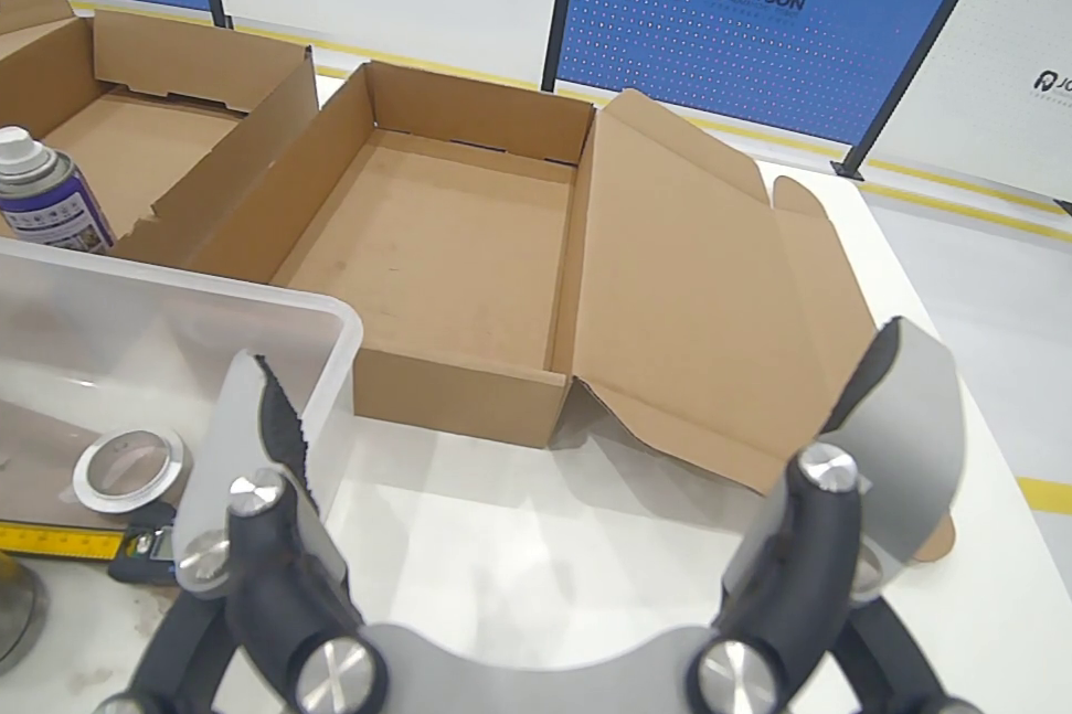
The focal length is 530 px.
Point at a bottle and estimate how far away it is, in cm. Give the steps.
Pixel: (41, 192)
Edges: (5, 218), (80, 173)
Size in pixels = sqrt((80 - 5)^2 + (218 - 173)^2) = 87 px
Actual size: about 4.4 cm
Depth = focal length * actual size / size in pixels = 530 * 4.4 / 87 = 26.8 cm
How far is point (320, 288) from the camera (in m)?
0.364
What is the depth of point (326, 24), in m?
2.305
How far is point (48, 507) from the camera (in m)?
0.241
